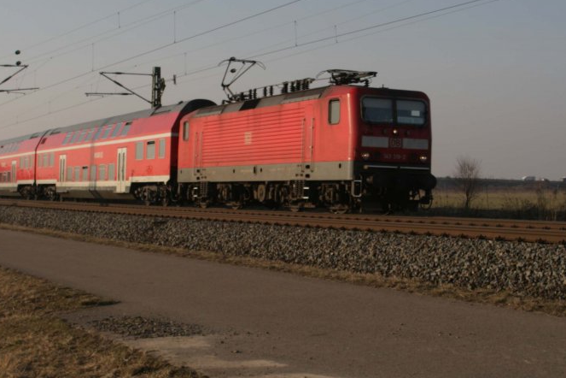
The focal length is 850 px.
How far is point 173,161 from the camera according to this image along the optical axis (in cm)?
3293

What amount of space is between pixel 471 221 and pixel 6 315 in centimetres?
1047

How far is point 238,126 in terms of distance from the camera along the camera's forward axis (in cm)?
2806

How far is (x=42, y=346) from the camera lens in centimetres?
977

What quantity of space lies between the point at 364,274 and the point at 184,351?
594cm

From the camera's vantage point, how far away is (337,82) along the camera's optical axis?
24.5 meters

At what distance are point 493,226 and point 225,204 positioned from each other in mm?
15030

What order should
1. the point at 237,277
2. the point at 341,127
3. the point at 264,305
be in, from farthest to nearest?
the point at 341,127, the point at 237,277, the point at 264,305

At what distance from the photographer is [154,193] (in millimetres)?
35138

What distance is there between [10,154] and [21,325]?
4654 centimetres

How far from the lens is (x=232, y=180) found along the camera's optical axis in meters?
28.3

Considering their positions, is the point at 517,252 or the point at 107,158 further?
the point at 107,158

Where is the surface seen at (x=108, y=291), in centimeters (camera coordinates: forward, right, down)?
(1323, -271, 159)

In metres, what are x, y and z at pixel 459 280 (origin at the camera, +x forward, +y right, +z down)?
(13.09, 2.72, 1.39)

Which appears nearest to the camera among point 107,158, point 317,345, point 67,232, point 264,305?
point 317,345

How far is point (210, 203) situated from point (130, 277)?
16.2 meters

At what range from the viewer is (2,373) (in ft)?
30.4

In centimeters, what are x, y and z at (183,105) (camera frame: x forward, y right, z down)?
(3333, -392, -329)

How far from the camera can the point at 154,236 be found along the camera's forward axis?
877 inches

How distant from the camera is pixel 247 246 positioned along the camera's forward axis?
18.5 metres

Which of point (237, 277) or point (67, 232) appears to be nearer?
point (237, 277)

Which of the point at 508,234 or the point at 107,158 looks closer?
the point at 508,234

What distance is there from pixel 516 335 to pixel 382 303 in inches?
99.3
